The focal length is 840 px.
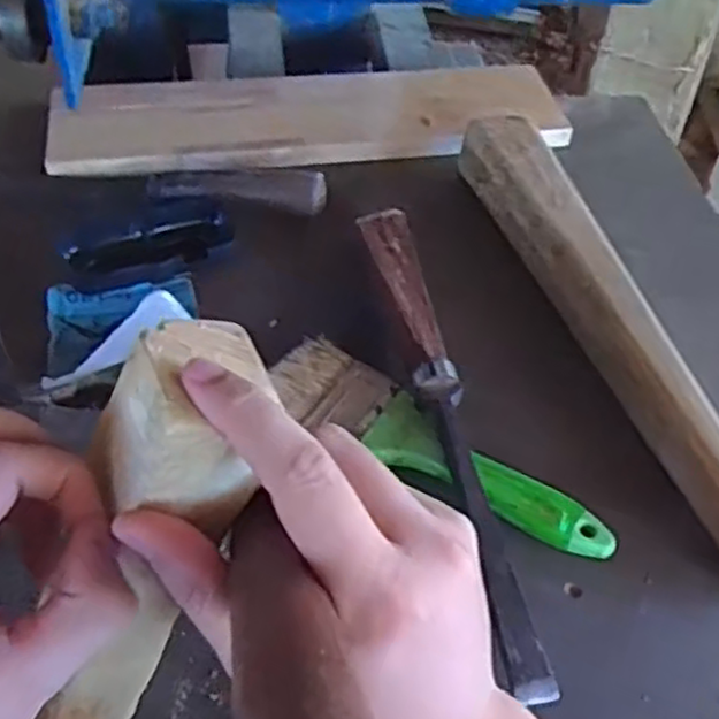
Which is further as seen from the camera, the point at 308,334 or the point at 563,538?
the point at 308,334

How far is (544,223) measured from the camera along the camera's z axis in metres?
0.535

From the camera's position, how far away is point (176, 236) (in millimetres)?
539

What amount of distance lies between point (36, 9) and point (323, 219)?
0.290 meters

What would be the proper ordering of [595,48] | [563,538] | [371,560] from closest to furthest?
[371,560] → [563,538] → [595,48]

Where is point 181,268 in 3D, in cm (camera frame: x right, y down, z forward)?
(-11.1, -5.6, 52.0)

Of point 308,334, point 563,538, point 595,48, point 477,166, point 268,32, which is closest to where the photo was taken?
point 563,538

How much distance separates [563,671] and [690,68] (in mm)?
1002

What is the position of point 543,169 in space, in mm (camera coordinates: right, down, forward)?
(119, -123, 560)

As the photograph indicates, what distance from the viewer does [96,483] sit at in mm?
263

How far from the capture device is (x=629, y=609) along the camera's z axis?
0.394 m

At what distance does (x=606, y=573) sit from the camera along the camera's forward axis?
1.328ft

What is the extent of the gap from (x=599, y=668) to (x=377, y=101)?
0.523 meters

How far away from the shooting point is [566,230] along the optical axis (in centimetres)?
52.6

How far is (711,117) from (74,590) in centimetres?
136.1

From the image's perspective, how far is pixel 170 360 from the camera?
0.823ft

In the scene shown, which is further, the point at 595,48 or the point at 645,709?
the point at 595,48

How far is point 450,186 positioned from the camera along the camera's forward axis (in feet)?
2.058

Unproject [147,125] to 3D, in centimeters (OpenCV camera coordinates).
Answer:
(-16.2, -17.8, 64.2)

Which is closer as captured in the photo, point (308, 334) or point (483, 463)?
point (483, 463)

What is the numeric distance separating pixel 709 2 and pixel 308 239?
31.37 inches

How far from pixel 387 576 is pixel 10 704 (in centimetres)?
12.0

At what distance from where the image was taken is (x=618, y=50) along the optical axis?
1.140 m
